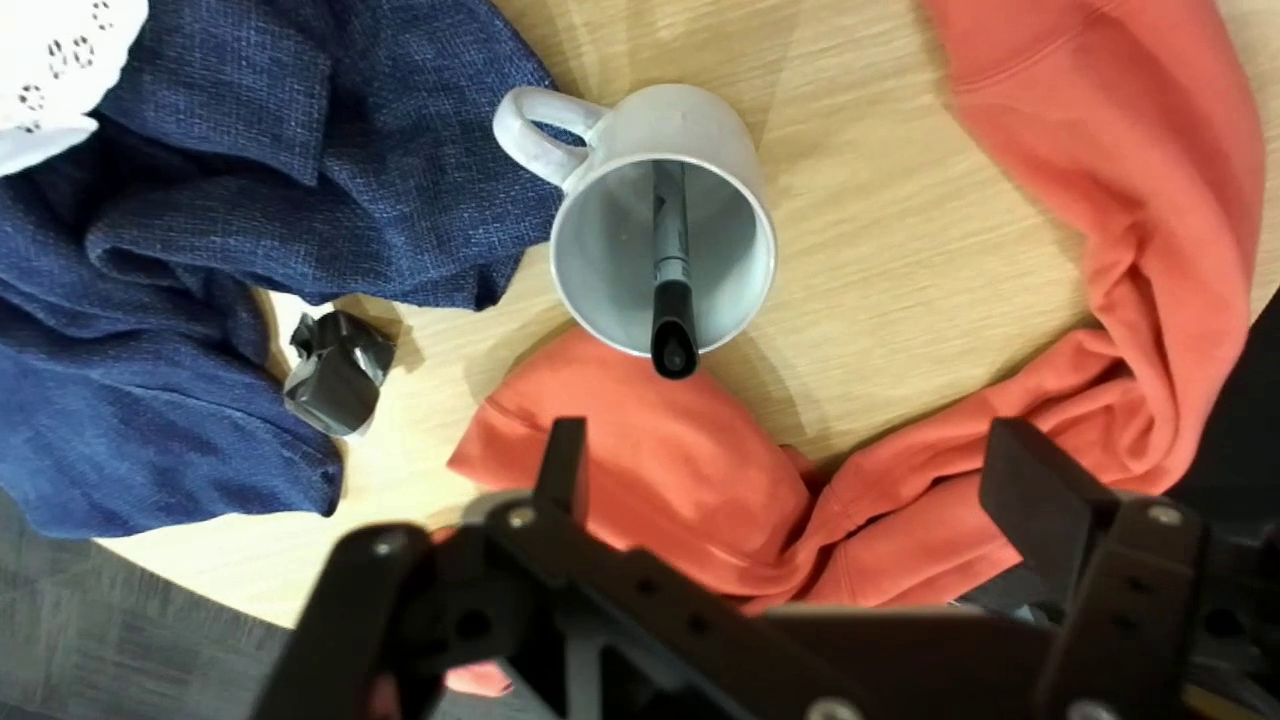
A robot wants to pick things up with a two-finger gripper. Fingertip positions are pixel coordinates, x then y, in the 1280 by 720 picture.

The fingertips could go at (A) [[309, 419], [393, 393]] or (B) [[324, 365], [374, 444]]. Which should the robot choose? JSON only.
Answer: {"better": "A", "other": "finger_hits_object"}

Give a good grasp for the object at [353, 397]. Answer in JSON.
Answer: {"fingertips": [[275, 343], [380, 437]]}

